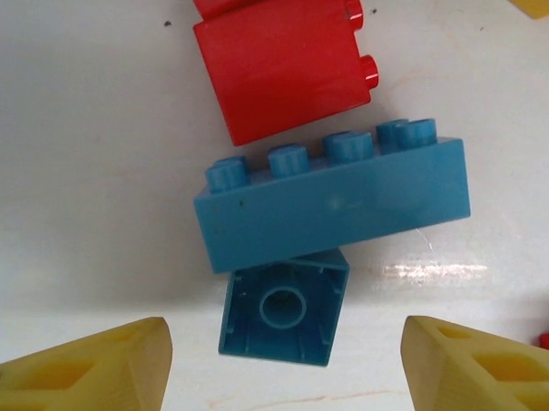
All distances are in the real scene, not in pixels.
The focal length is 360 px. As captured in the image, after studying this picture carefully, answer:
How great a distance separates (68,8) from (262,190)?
77mm

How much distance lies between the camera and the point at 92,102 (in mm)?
105

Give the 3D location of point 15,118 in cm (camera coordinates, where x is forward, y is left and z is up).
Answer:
(10.5, 7.6, 2.6)

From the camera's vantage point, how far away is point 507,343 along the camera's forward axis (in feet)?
0.237

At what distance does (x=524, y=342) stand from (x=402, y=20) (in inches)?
4.76

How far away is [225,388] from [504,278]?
0.349ft

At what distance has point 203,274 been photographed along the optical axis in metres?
0.118

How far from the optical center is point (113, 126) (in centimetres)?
10.6

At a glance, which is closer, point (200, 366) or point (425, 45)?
point (425, 45)

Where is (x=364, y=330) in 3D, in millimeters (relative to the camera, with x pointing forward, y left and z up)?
(125, -32, -44)

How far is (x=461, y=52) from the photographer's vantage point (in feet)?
0.343

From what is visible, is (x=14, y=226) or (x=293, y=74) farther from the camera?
(x=14, y=226)

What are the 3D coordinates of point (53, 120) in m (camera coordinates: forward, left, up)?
(0.106, 0.066, 0.025)

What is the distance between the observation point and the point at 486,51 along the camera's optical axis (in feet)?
0.343

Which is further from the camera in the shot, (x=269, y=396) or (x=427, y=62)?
(x=269, y=396)

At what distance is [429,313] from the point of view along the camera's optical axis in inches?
4.91

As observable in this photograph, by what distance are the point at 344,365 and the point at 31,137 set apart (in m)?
0.127

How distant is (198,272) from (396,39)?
3.72 inches

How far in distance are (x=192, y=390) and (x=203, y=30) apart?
11.8 centimetres

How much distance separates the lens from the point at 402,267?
0.120 metres

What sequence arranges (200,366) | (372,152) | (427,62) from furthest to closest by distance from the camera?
(200,366) → (427,62) → (372,152)

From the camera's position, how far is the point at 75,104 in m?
0.105

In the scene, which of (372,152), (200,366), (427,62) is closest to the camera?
(372,152)
